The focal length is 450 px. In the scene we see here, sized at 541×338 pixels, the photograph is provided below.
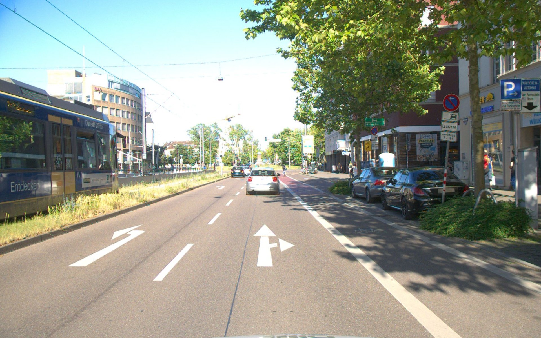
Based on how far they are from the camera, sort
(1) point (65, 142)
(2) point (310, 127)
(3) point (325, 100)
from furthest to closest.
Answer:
(2) point (310, 127), (3) point (325, 100), (1) point (65, 142)

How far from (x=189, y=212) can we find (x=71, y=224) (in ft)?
14.8

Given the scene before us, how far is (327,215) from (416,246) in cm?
547

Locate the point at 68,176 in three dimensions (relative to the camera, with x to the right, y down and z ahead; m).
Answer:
(-5.99, 0.27, 13.20)

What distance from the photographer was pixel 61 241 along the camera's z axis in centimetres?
895

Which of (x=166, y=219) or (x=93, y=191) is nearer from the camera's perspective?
(x=166, y=219)

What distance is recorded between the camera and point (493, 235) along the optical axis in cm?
953

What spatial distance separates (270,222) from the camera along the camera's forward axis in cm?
1228

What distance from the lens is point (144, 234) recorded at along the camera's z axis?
1006 centimetres

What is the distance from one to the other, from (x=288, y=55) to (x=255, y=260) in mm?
5228

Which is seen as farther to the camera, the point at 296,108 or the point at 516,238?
the point at 296,108

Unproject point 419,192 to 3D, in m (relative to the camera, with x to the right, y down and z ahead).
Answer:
(4.03, 0.70, 12.64)

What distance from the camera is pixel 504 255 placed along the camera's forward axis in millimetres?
7951

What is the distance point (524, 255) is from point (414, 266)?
7.59 feet

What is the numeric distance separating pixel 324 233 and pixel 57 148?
784 cm

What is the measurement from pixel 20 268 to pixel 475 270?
21.9 ft

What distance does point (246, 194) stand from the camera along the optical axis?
2367cm

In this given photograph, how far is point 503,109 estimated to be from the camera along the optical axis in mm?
9835

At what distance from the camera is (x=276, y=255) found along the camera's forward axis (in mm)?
7758

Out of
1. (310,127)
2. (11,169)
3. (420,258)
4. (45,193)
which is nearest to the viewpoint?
(420,258)

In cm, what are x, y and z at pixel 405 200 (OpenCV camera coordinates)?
(390, 98, 1362)

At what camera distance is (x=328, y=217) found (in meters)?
13.7

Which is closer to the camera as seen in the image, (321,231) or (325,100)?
(321,231)
